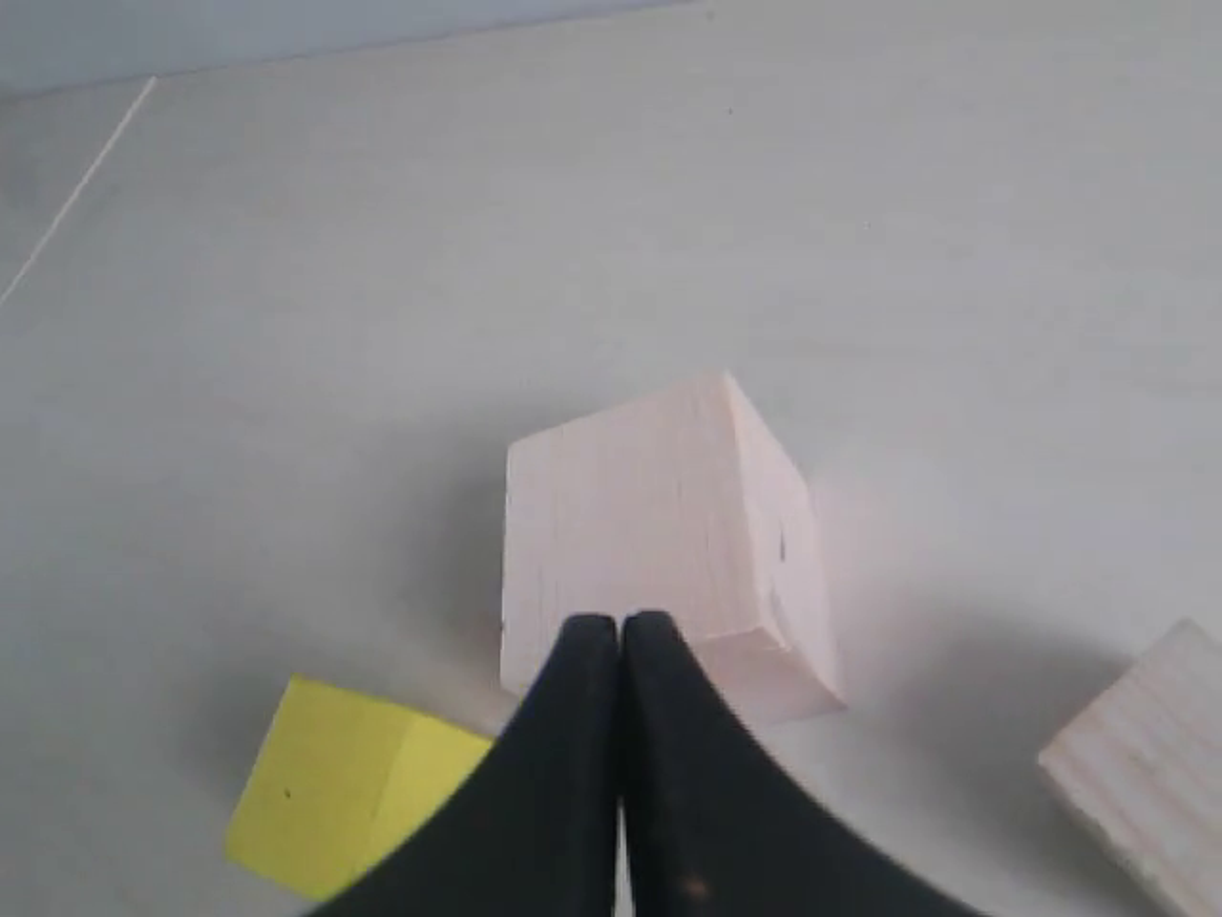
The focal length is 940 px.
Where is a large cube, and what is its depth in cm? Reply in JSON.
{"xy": [663, 501], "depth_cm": 27.3}
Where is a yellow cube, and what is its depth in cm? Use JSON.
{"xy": [354, 768], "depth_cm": 30.7}
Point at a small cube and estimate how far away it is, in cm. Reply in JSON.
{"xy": [1135, 765], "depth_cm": 21.3}
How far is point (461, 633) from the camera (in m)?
0.390
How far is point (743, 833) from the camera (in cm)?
7.0
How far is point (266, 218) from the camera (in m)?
0.638
